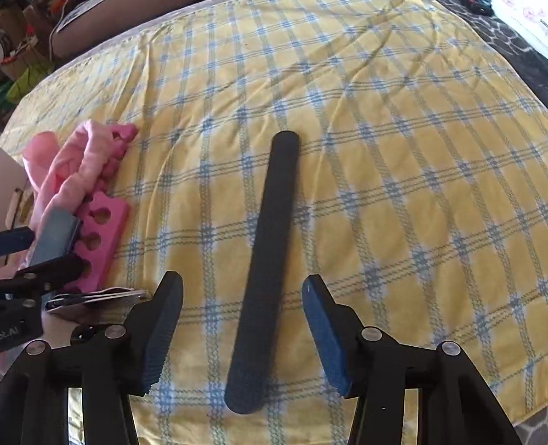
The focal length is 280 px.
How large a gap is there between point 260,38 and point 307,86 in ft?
0.338

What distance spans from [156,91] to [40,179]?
0.144 metres

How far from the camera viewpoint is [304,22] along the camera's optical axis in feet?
0.833

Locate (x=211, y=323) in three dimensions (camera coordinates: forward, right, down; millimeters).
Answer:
(141, -32, 54)

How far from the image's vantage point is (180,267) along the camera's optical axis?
0.518ft

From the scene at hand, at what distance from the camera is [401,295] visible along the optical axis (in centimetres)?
13.2

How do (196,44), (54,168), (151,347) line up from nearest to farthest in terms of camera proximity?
1. (151,347)
2. (54,168)
3. (196,44)

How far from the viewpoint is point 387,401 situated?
5.4cm

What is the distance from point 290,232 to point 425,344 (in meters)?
0.097

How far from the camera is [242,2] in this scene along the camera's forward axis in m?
0.309

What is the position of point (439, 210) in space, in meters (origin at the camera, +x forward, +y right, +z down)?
(0.147, 0.099, -0.006)

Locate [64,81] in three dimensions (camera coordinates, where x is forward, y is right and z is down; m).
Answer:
(0.325, -0.337, -0.228)

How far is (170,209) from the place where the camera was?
0.578 ft

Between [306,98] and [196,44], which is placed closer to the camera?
[306,98]

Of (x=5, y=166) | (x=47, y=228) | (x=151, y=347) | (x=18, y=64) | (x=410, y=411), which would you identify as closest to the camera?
(x=151, y=347)

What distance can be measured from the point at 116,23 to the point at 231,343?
1.008 m

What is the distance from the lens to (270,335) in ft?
0.436

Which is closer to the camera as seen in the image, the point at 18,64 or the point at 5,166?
the point at 5,166

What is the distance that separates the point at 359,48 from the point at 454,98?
0.099m

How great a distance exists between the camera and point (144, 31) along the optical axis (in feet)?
1.067

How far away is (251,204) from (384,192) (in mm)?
80

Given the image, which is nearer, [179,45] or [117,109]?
[117,109]

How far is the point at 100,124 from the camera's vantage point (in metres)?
0.190
